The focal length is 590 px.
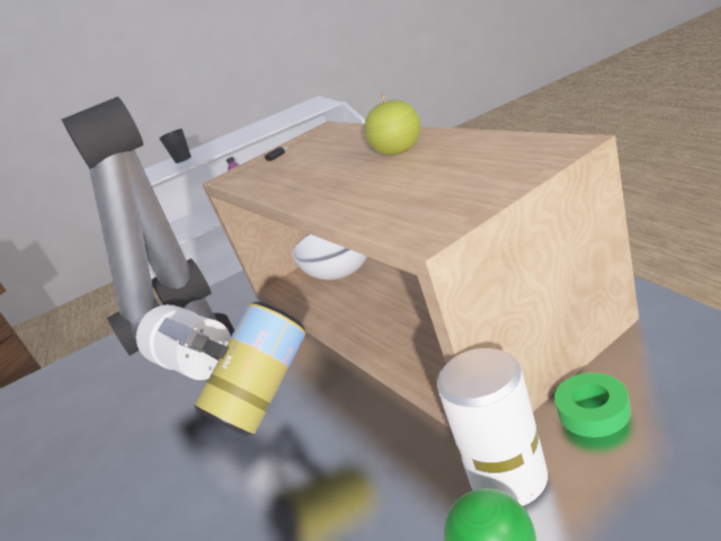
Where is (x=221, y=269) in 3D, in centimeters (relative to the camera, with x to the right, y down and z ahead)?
(-54.4, -0.2, 231.1)

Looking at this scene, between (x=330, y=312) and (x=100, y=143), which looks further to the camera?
(x=330, y=312)

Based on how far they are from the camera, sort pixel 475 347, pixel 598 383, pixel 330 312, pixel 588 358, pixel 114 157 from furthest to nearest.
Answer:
pixel 330 312 → pixel 114 157 → pixel 588 358 → pixel 598 383 → pixel 475 347

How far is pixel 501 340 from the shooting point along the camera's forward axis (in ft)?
1.707

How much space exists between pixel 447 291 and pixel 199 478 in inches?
14.32

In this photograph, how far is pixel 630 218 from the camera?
2.110 metres

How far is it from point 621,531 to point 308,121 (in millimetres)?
2103

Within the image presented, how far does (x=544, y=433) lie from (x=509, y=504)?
13.7 centimetres

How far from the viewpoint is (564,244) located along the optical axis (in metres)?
0.537

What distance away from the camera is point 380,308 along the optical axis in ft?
2.586

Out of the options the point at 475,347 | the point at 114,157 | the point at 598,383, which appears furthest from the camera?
the point at 114,157

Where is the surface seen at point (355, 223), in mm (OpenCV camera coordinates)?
(-5, -44, 561)

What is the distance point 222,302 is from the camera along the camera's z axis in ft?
3.295

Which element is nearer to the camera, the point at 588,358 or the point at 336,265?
the point at 588,358

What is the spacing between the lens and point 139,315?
0.760 metres

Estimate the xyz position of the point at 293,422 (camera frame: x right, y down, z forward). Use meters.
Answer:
(-0.076, 0.172, 0.672)

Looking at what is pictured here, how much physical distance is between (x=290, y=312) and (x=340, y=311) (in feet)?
0.286

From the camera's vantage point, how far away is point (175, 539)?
0.577 m

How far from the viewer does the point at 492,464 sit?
0.460m

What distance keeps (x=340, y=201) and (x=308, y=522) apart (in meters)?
0.317

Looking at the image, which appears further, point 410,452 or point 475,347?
point 410,452

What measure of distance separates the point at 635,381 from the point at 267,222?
0.582 metres

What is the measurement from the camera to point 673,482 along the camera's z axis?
460 mm
